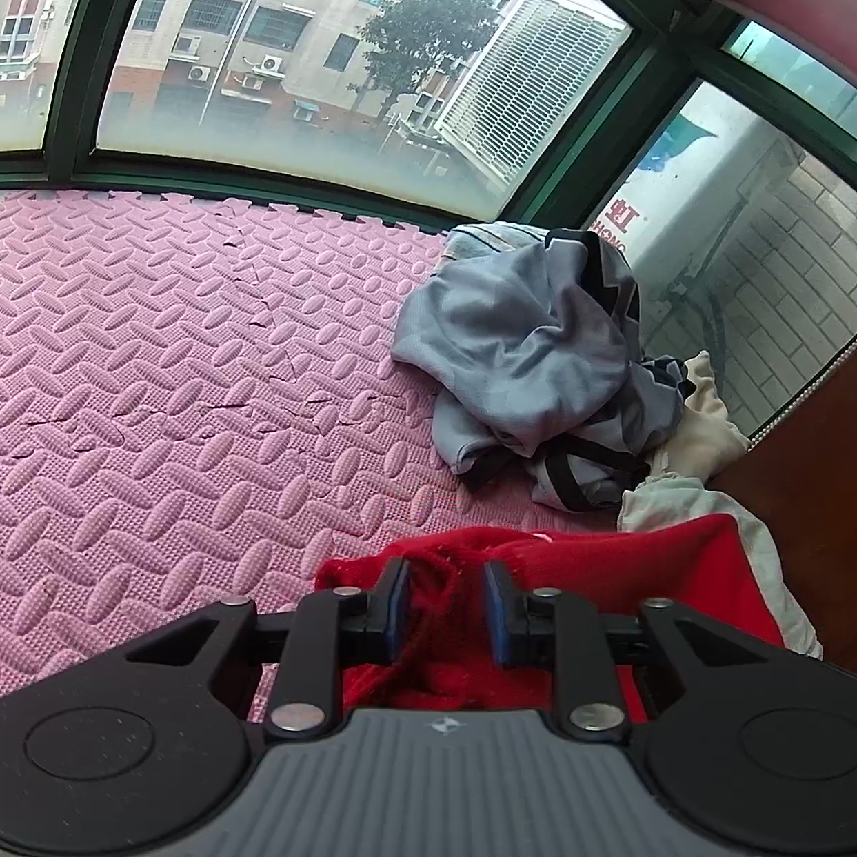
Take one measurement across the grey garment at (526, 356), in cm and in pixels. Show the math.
True size ≈ 24.0 cm
Edge pixels: (426, 282), (651, 447)
Size in the image = sqrt((651 - 426)^2 + (447 - 282)^2) = 279 px
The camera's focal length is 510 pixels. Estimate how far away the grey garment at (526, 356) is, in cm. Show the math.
Distance from the camera = focal length * true size / size in the image = 510 * 24.0 / 279 = 43.9 cm
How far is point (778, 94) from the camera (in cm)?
41.0
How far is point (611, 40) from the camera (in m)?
0.494
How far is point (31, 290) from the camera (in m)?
0.256
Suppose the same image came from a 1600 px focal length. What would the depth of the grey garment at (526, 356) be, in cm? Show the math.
Distance from the camera = focal length * true size / size in the image = 1600 * 24.0 / 279 = 137.6 cm
